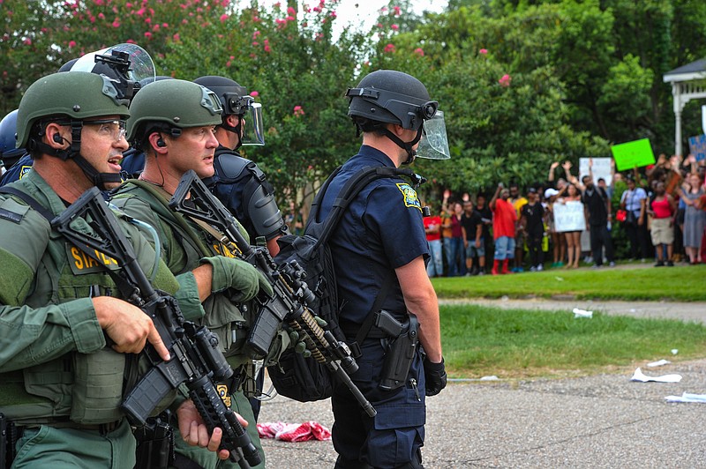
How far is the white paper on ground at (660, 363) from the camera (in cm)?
875.8
